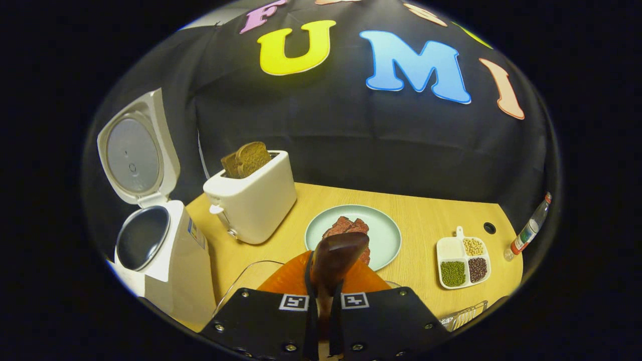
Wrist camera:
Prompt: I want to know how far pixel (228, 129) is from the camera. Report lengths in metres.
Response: 0.565 m

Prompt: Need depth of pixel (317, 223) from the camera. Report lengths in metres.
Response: 0.361 m

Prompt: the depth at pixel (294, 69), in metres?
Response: 0.405 m

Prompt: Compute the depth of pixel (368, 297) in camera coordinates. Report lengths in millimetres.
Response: 63 mm

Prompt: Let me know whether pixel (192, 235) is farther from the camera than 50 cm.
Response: no

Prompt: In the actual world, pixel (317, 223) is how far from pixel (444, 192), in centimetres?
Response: 44.0 cm

